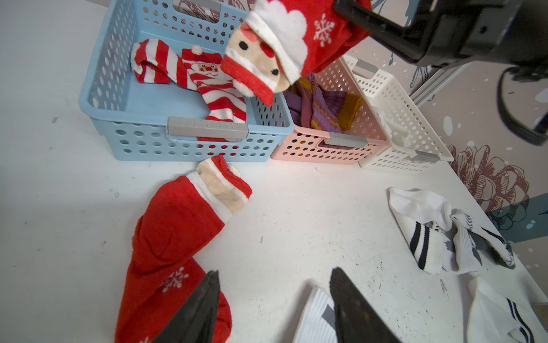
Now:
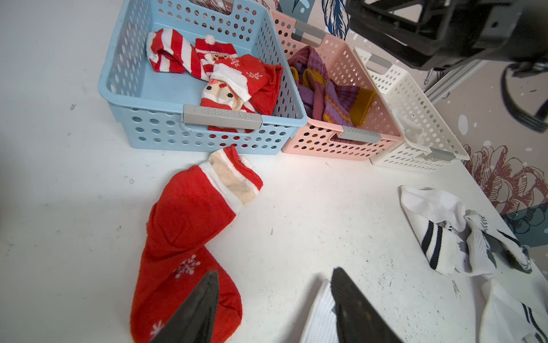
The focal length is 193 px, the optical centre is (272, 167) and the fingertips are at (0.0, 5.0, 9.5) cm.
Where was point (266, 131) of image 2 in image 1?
[254, 140]
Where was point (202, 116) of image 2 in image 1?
[187, 128]
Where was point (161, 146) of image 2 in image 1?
[147, 158]
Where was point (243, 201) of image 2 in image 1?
[231, 210]
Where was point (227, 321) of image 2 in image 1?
[217, 333]
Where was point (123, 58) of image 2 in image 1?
[106, 70]
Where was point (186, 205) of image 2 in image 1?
[173, 217]
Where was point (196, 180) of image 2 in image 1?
[184, 191]
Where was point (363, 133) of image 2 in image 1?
[350, 139]
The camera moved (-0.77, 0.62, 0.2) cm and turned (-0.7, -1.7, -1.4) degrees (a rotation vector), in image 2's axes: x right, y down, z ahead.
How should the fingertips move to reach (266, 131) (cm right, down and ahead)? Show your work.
In image 1: (254, 140)
Lens distortion: small
With the camera's turn undone = (254, 140) rotated by (0.7, 1.7, 1.4) degrees = (260, 137)
Disparity in x = 260 - 266 = -6 px, too small to triangulate
Estimated depth ≈ 24.6 cm
Right of the camera ≈ -0.8 cm
Down from the camera ≈ -4.3 cm
From the fingertips = (right, down, depth) - fingertips = (-0.8, -4.3, 24.6) - (0.0, 5.0, 9.5) = (-0.8, -9.3, 15.1) cm
Between the fingers? no
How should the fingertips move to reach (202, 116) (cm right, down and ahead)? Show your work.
In image 1: (187, 128)
Lens distortion: small
With the camera's turn undone = (187, 128) rotated by (0.7, 1.7, 1.4) degrees = (195, 124)
Disparity in y = 124 - 116 = 8 px, too small to triangulate
Estimated depth ≈ 18.6 cm
Right of the camera ≈ -6.8 cm
Down from the camera ≈ -4.6 cm
From the fingertips = (right, down, depth) - fingertips = (-6.8, -4.6, 18.6) - (0.0, 5.0, 9.5) = (-6.8, -9.6, 9.1) cm
Between the fingers? no
